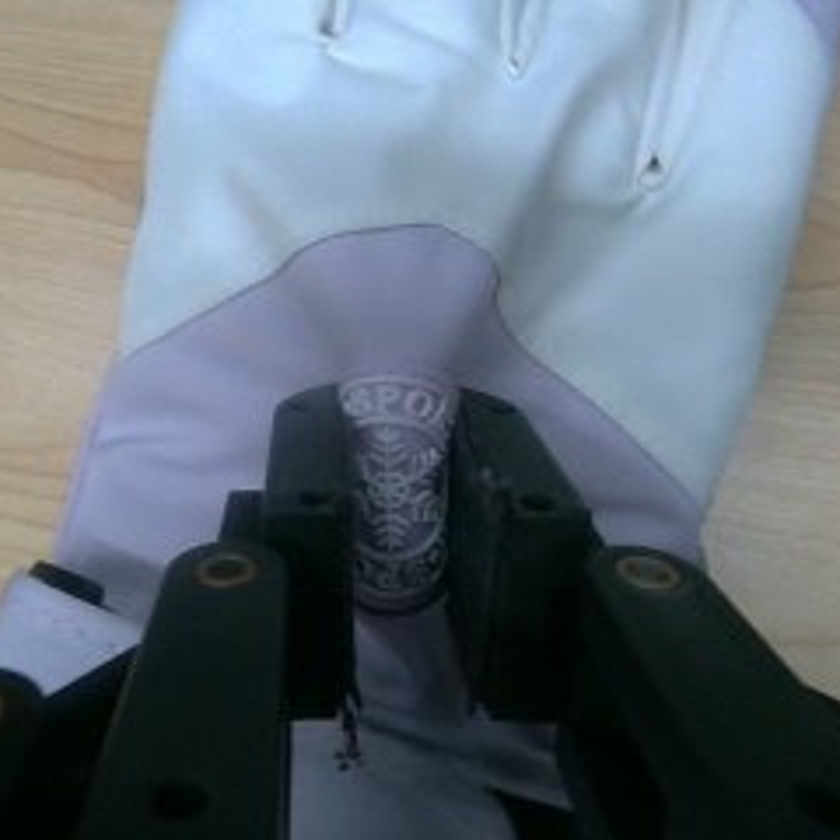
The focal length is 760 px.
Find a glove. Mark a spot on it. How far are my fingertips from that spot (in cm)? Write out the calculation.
Where the fingertips would meet: pixel (377, 463), depth ≈ 11.2 cm
Glove: pixel (470, 239), depth ≈ 12.3 cm
Forward = object depth − fingertip depth = 12.3 − 11.2 = 1.1 cm
Right of the fingertips ≈ 1.6 cm
Down from the fingertips ≈ -3.6 cm
Total distance = √(forward² + right² + down²) = √(1.1² + 1.6² + (-3.6)²) = 4.1 cm
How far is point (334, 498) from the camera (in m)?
0.078
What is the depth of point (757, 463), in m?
0.130
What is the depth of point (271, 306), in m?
0.113
